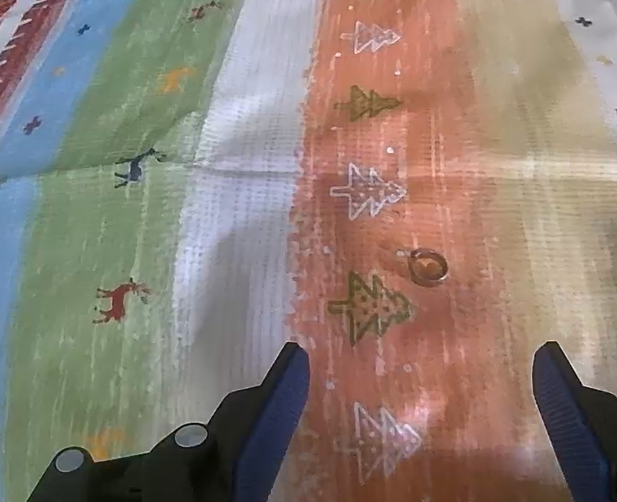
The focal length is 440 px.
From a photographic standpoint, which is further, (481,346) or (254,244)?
(254,244)

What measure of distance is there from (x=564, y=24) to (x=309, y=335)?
0.33 metres

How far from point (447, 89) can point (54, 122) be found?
296mm

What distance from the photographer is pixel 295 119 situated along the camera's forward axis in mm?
271

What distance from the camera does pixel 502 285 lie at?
217 mm

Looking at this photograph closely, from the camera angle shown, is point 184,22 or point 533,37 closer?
point 533,37

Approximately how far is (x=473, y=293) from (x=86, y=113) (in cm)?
29.5

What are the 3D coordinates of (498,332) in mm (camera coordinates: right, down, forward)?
(95, 42, 207)

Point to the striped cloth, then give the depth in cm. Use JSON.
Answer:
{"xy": [123, 126], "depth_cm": 28.1}

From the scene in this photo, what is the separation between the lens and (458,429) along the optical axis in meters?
0.19

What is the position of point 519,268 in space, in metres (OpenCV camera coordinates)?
(0.112, 0.010, 0.219)

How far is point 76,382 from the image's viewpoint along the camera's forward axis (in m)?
0.21

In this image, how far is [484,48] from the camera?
28.6 centimetres

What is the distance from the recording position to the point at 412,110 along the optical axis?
0.873 ft

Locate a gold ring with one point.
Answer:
(427, 265)

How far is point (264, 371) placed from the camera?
20.8 centimetres

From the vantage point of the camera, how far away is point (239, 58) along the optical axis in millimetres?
296

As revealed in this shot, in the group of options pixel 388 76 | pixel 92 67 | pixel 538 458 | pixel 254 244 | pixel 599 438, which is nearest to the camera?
pixel 599 438

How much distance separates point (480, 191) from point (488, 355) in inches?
3.78
